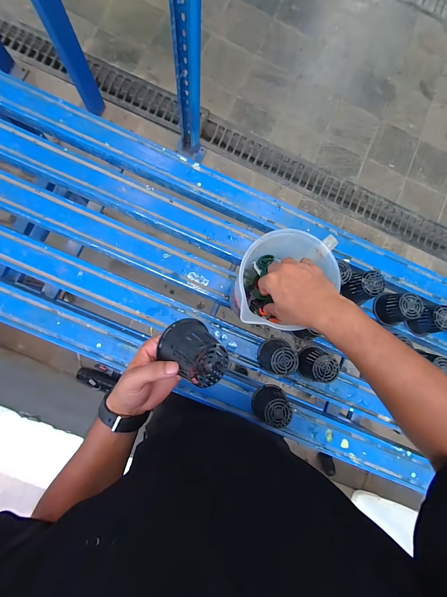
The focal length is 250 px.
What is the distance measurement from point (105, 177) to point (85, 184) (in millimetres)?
46

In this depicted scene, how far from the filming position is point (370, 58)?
1611mm

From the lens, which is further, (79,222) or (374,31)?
(374,31)

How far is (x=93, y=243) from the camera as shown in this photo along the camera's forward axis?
1.780 feet

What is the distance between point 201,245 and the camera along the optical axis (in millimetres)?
592

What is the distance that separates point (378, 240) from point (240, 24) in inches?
60.99

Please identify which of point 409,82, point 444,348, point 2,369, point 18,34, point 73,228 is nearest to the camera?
point 73,228

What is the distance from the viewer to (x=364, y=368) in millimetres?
307

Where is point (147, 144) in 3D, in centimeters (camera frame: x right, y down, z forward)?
(-17.5, -35.4, 58.6)

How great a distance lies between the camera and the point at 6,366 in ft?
3.706

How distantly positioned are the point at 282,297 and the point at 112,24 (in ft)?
6.859

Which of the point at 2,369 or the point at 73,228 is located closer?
the point at 73,228

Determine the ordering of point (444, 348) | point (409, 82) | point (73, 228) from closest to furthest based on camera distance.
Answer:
1. point (73, 228)
2. point (444, 348)
3. point (409, 82)

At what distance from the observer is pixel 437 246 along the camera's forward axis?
159.4 centimetres

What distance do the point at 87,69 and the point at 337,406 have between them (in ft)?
5.582

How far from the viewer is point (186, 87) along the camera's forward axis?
1113 millimetres

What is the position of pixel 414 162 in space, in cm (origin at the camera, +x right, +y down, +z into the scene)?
(118.3, -83.9, 157.7)

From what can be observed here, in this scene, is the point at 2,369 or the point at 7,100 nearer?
the point at 7,100

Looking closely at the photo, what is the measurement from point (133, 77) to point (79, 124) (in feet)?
4.156

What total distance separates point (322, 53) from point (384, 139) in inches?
26.33

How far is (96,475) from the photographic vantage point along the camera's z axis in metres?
0.336

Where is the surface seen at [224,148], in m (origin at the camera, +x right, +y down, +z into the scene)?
(0.006, -0.893, 1.519)

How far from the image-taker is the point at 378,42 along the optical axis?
5.322 feet
